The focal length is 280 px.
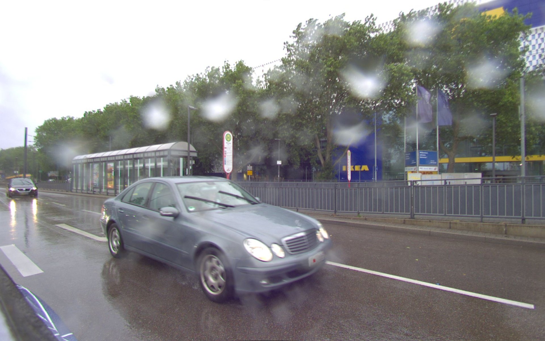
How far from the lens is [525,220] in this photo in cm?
591

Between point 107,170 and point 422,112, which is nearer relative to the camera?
point 107,170

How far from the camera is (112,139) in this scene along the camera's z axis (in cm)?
5946

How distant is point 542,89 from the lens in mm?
29168

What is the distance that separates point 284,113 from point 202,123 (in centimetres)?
1571

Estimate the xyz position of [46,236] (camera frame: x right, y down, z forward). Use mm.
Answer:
(-5509, 1620, 7051)

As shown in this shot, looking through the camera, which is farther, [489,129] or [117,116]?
[117,116]

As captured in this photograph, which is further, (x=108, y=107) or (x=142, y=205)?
(x=108, y=107)

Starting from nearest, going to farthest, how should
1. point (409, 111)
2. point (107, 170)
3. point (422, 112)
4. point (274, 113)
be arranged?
point (107, 170)
point (409, 111)
point (422, 112)
point (274, 113)

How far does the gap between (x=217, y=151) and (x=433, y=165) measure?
101 feet

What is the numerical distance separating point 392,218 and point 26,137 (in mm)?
52405

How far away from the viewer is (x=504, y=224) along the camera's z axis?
5.88 meters

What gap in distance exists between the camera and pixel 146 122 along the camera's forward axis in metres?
53.6

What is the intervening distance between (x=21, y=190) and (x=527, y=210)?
30.1 meters

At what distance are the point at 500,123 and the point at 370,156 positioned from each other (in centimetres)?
3123

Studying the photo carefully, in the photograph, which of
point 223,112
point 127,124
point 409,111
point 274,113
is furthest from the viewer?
point 127,124

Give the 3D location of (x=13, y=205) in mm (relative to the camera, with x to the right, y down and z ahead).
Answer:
(-19951, 2736, 22182)

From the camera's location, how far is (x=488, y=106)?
2798 centimetres

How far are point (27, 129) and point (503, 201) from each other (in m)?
54.8

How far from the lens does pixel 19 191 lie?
2235cm

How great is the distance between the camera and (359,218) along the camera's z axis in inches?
311

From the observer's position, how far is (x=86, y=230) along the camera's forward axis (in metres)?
7.77

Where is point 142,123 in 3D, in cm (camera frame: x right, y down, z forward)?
(-2347, -830, 5267)
